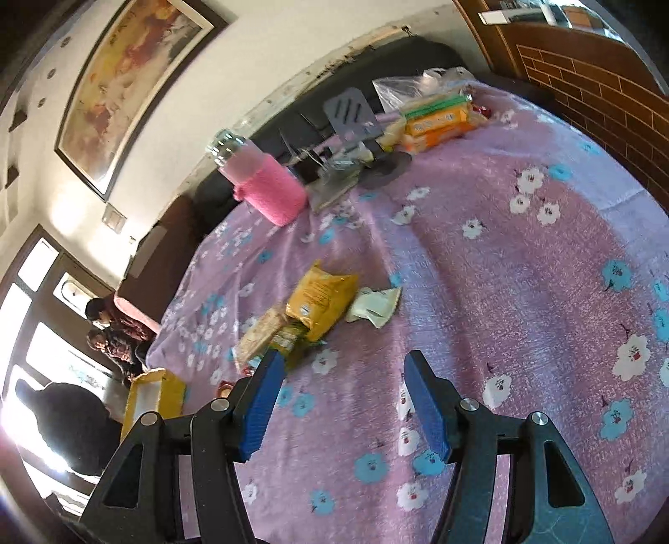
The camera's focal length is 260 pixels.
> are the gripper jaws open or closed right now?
Open, with nothing between them.
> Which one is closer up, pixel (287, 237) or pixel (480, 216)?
pixel (480, 216)
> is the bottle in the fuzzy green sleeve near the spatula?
Yes, but its sleeve is pink.
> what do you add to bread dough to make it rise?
Yeast, usually.
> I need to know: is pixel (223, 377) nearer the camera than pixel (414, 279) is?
nope
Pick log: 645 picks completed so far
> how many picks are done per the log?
The log shows 645 picks completed.
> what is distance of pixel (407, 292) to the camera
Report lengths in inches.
roughly 7.2 inches
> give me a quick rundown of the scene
A bed or table covered in a floral cloth has snack packets in the middle and a bottle, a spatula and more packaging toward the back. Two black gripper jaws with blue pads reach in from the bottom. A framed picture hangs on the wall, and people are visible by bright windows on the left.
